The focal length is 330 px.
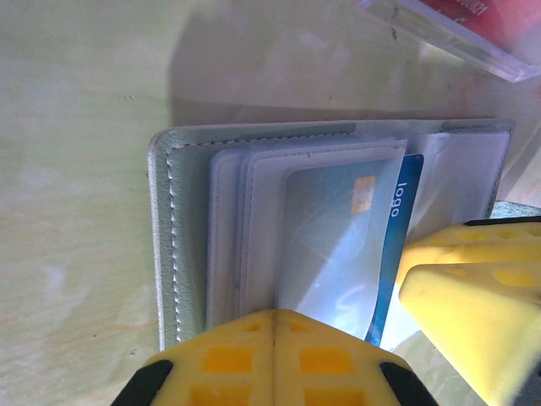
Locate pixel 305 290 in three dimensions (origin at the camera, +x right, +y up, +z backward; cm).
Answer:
(1.0, -2.5, -9.7)

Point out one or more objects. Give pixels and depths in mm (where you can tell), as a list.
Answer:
- clear plastic box (456,25)
- card holder (182,228): 75 mm

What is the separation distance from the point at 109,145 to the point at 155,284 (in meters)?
0.035

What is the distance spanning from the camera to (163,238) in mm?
74

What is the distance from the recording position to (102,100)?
0.201 feet

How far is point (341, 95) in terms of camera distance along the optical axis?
0.092m

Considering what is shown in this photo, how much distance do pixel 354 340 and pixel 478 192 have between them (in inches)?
4.31

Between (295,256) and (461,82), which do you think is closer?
(295,256)

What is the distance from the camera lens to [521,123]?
0.162 metres

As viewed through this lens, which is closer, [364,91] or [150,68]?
[150,68]

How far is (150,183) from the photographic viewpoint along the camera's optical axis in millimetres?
70

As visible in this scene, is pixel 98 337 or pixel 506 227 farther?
pixel 506 227

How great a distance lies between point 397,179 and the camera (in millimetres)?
103

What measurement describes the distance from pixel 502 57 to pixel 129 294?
5.80 inches

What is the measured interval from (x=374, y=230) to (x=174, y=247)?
0.062m

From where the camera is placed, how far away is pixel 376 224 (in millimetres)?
104

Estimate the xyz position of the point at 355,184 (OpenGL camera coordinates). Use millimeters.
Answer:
(24, 5, -92)

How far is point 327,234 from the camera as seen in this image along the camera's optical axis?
93mm
